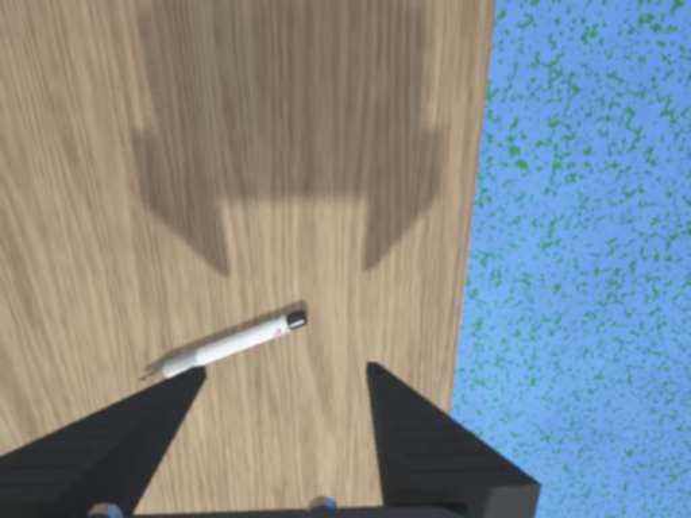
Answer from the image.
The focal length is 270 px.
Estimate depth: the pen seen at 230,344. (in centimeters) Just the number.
13.5

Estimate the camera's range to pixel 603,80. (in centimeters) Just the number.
12.4

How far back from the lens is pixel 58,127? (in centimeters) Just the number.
11.5

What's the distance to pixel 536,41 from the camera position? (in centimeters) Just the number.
11.9

